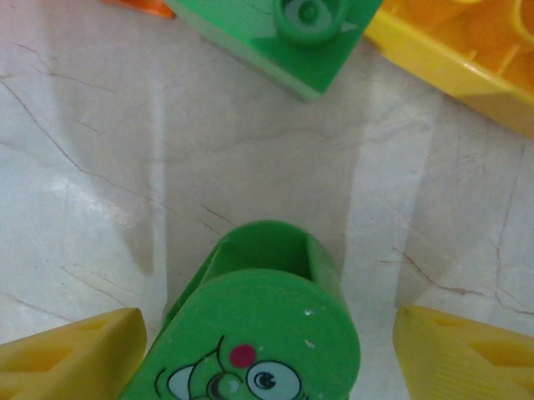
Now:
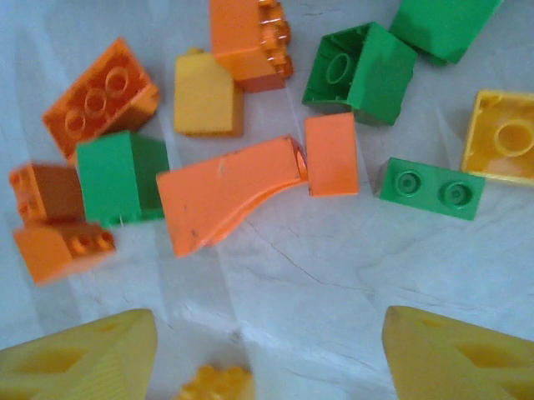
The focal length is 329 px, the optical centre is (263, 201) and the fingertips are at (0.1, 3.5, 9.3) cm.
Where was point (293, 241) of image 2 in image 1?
[45, 82]
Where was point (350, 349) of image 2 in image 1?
[109, 282]
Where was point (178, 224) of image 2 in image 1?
out of view
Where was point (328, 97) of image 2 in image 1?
out of view
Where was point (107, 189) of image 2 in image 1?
out of view
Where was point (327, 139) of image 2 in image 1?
out of view
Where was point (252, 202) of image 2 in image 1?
out of view
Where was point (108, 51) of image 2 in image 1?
out of view
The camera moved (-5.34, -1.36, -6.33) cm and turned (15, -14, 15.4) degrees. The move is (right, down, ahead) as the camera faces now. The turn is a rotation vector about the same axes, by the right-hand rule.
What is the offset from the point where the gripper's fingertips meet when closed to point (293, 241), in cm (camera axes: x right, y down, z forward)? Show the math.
Same point in image 1: (45, 82)
Lens distortion: small
With the camera's turn undone = (45, 82) rotated by (-15, 14, -15.4) degrees = (142, 223)
Shift in x = 142 - 293 = -151 px
Pixels from centre = 142 - 263 = -121 px
Depth = (focal length × move right - pixels from centre × move ahead) / shift = (329 × (-5.34) - (-121) × (-6.33)) / (-151) = (-1756.86 - 765.93) / (-151) = -2522.79 / (-151) = 16.7 cm
Right of the camera = (x - centre x) × depth / focal length = (293 - 263) × 16.7 / 329 = 1.5 cm
Down from the camera = (y - centre y) × depth / focal length = (241 - 201) × 16.7 / 329 = 2.0 cm
From the fingertips = (right, down, depth) - fingertips = (1.5, 2.0, 16.7) - (0.1, 3.5, 9.3) = (1.4, -1.5, 7.4) cm
If I closed now, would that point be between the fingertips? no
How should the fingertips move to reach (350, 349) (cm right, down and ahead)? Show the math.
Same point in image 1: (109, 282)
Lens distortion: small
With the camera's turn undone = (109, 282) rotated by (-15, 14, -15.4) degrees = (225, 402)
Shift in x = 225 - 350 = -125 px
Pixels from centre = 225 - 263 = -38 px
Depth = (focal length × move right - pixels from centre × move ahead) / shift = (329 × (-5.34) - (-38) × (-6.33)) / (-125) = (-1756.86 - 240.54) / (-125) = -1997.4 / (-125) = 16.0 cm
Right of the camera = (x - centre x) × depth / focal length = (350 - 263) × 16.0 / 329 = 4.2 cm
Down from the camera = (y - centre y) × depth / focal length = (349 - 201) × 16.0 / 329 = 7.2 cm
From the fingertips = (right, down, depth) - fingertips = (4.2, 7.2, 16.0) - (0.1, 3.5, 9.3) = (4.1, 3.7, 6.7) cm
If I closed now, would that point be between the fingertips? no
